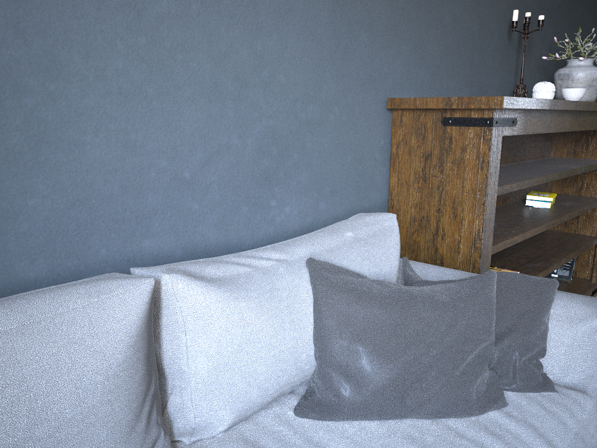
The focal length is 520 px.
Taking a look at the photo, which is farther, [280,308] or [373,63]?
[373,63]

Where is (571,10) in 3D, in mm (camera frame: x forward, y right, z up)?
(3311, 1746, 1422)

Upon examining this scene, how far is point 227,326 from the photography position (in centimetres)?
110

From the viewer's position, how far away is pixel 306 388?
4.37ft

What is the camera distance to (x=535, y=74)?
10.0ft

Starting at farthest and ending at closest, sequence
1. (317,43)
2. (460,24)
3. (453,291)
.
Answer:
1. (460,24)
2. (317,43)
3. (453,291)

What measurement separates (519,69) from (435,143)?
1341mm

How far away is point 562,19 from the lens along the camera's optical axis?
3.23 metres

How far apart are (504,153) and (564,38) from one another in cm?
113

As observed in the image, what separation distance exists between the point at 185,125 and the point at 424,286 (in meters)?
0.78

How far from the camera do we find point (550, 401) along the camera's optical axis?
130 centimetres

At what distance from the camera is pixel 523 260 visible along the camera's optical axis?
269cm

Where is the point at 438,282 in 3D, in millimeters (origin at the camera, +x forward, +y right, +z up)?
(1455, 395, -140)

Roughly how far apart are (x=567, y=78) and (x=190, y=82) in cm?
228

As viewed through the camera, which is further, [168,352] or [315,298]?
[315,298]

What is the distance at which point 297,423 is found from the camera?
119 cm

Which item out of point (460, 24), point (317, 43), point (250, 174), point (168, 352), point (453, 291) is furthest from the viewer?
point (460, 24)

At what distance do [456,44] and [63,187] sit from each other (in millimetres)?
1854

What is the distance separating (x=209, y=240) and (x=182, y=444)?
1.86ft

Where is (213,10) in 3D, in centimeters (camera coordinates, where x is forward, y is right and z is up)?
(137, -23, 59)

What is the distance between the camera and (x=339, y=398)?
115 cm

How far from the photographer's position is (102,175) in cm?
122

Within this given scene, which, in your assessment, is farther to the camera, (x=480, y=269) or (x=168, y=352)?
(x=480, y=269)
